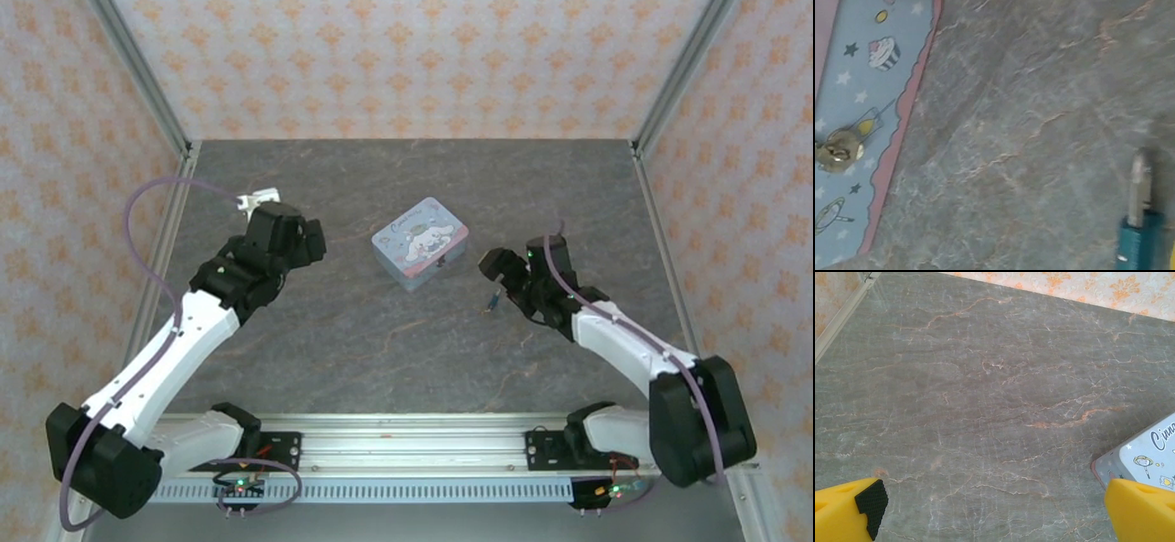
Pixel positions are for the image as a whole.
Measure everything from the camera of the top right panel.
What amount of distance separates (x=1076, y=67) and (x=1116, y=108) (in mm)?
23

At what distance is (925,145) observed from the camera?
0.747 ft

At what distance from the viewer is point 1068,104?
0.173 m

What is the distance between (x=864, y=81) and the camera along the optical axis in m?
0.196

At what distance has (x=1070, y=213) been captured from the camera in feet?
0.585

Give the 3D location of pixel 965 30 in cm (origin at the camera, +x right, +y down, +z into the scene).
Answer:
(-1.4, -5.0, 20.3)

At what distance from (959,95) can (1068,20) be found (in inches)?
2.65

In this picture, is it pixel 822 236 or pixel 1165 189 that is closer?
pixel 1165 189

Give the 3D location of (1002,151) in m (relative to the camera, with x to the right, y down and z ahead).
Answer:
(0.003, 0.007, 0.197)

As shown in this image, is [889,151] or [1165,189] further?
[889,151]

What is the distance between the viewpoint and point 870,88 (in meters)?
0.201

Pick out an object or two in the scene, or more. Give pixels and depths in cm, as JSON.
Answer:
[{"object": "thin metal shackle", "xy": [1140, 187], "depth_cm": 14.9}]

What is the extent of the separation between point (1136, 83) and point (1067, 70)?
29 millimetres

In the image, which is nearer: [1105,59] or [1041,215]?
[1105,59]

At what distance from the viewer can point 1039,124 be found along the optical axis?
183 mm

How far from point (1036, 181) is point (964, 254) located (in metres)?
0.059

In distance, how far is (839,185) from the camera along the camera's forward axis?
0.715 feet

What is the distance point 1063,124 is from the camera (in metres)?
0.176
